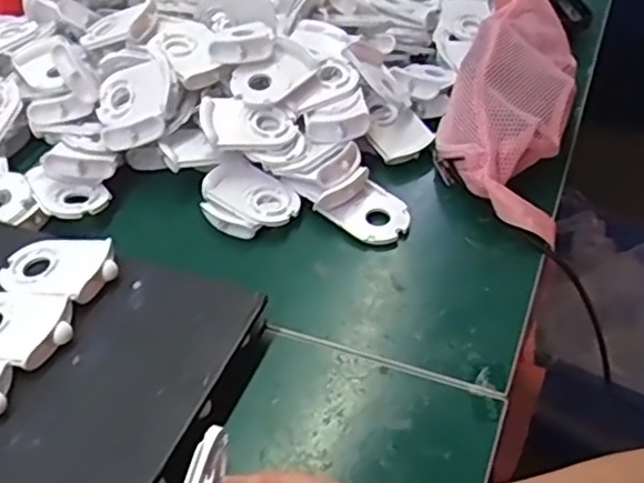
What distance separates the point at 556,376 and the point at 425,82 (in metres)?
0.61

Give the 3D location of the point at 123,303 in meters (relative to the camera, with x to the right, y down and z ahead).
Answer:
(-0.146, 0.046, 0.519)

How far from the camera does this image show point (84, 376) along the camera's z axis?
0.47 metres

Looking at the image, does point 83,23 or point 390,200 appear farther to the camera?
point 83,23

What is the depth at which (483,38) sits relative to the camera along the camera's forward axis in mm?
666

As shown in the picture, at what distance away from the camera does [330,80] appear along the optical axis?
0.67m

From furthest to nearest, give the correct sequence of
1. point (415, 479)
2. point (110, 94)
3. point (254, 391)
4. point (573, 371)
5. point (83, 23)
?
point (573, 371)
point (83, 23)
point (110, 94)
point (254, 391)
point (415, 479)

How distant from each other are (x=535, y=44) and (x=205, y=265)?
0.39m

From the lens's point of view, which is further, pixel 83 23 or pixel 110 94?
pixel 83 23

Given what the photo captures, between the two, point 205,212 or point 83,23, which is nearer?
point 205,212

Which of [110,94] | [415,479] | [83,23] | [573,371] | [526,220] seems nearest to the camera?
[415,479]

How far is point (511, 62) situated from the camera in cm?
64.2

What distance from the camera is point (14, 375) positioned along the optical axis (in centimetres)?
47.1

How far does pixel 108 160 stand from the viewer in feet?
2.04

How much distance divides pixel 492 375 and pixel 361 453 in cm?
11.1

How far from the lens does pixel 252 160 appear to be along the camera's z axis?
0.62 metres

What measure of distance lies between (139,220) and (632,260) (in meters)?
0.95

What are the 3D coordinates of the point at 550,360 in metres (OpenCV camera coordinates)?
(0.369, 0.192, 1.100)

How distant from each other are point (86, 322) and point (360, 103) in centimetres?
31.3

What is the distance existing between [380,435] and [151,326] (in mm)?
179

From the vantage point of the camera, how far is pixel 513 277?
0.55 metres

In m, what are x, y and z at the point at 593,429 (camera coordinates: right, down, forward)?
(0.438, 0.303, 1.093)

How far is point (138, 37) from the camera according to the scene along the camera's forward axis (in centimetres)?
68.5
